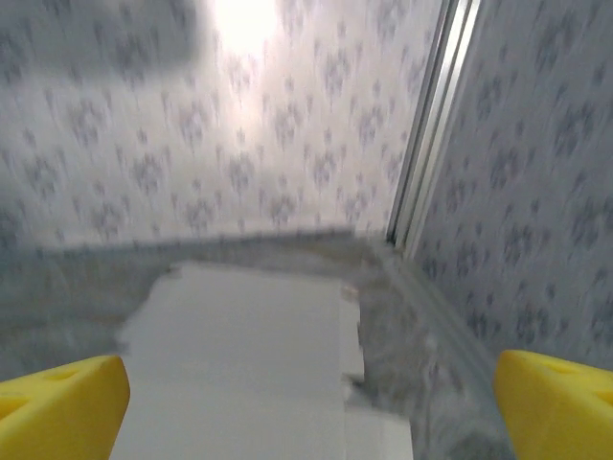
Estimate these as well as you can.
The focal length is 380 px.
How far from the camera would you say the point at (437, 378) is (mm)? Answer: Approximately 365 millimetres
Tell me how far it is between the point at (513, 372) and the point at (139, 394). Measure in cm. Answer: Approximately 32.5 centimetres
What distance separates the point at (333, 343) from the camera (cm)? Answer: Approximately 39.0 centimetres
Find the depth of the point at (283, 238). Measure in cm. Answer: Approximately 56.2 centimetres
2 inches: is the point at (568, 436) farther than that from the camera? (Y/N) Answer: Y
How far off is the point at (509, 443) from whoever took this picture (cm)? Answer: Approximately 31.5 centimetres
